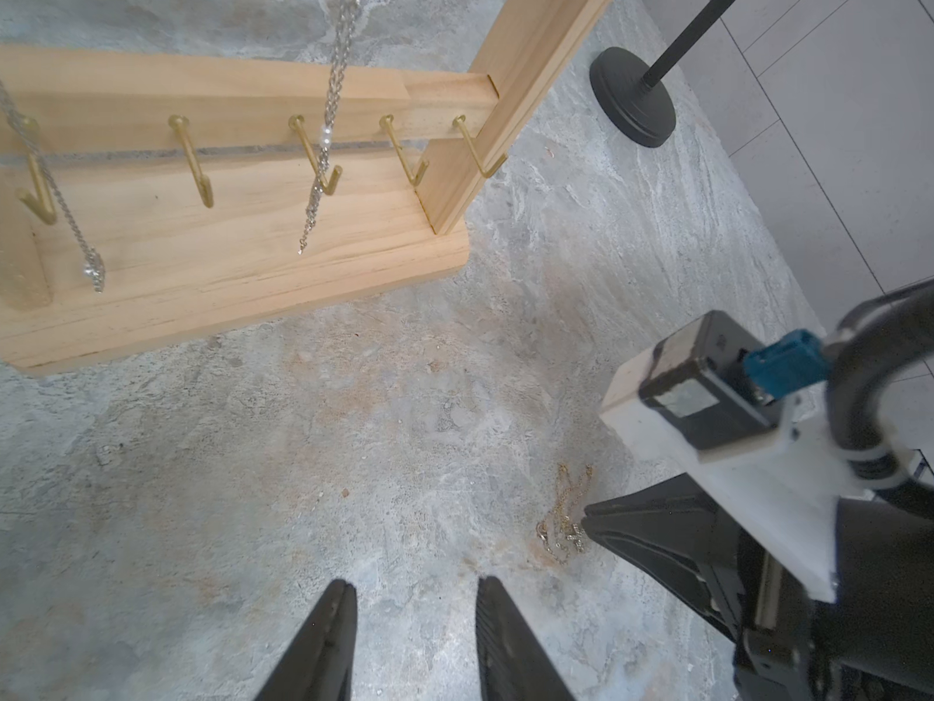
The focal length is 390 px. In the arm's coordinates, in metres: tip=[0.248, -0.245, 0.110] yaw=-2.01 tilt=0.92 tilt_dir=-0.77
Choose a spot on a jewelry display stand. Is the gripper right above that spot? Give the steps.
Jewelry display stand: pixel (205, 266)
Where the gripper would land: (330, 565)
Gap right in the image ≈ -0.073 m
Gap up in the image ≈ 0.125 m
Image right, in the arm's axes = (cos(yaw), sin(yaw)) = (cos(-2.01), sin(-2.01)) = (-0.425, -0.905)
Image up, in the arm's axes = (-sin(yaw), cos(yaw)) = (0.905, -0.425)
Move = gap right · image right + gap up · image up = -0.073 · (-0.425, -0.905) + 0.125 · (0.905, -0.425) = (0.144, 0.013) m
Goal = tip + move = (0.248, -0.245) + (0.144, 0.013) = (0.392, -0.232) m
Length of the move = √(0.144² + 0.013²) = 0.145 m
Lined up (within 0.02 m)? 0.145 ≥ 0.02, so no
